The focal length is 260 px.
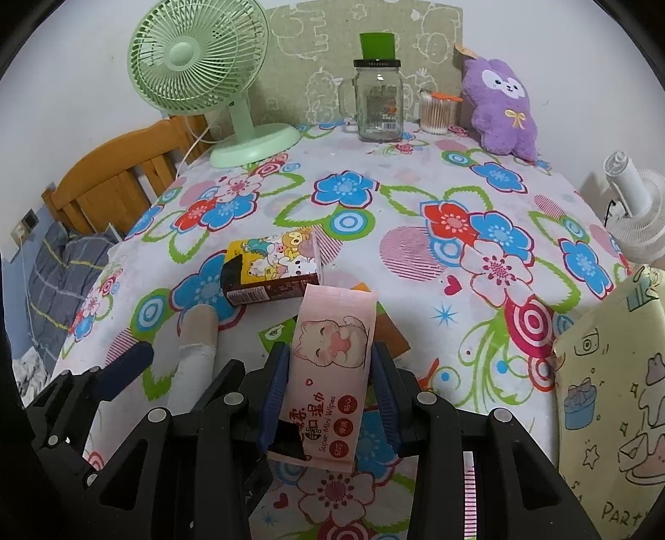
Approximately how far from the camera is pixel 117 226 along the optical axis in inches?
26.70

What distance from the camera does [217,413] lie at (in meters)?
0.065

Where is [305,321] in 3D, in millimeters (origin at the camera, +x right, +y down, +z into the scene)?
(-14, 26, 128)

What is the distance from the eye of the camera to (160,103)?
0.263 meters

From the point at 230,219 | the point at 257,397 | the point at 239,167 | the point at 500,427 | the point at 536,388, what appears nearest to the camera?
the point at 500,427

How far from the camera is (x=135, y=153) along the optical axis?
0.490m

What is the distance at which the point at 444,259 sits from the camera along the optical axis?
7.79 inches

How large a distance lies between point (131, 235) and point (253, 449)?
37.5 centimetres

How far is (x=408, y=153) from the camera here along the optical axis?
13.43 inches

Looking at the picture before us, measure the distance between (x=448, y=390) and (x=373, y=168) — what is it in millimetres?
271

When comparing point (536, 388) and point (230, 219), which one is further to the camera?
point (230, 219)

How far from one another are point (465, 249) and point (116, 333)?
0.334 metres

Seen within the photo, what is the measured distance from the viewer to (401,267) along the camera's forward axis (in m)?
0.197

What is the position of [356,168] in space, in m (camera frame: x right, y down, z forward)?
(0.031, -0.131, 0.317)

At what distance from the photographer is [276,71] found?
40.3cm

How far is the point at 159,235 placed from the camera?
0.913 ft

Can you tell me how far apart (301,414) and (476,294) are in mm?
148

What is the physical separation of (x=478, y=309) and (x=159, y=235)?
0.354 metres

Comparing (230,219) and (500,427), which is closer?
(500,427)

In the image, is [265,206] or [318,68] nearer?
[265,206]

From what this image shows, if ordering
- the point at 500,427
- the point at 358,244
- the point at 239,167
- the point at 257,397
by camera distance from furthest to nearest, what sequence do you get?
the point at 239,167, the point at 358,244, the point at 257,397, the point at 500,427

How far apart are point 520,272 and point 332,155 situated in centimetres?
28.9

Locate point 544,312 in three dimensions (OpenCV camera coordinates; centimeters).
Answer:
(16.7, 3.1, 15.1)
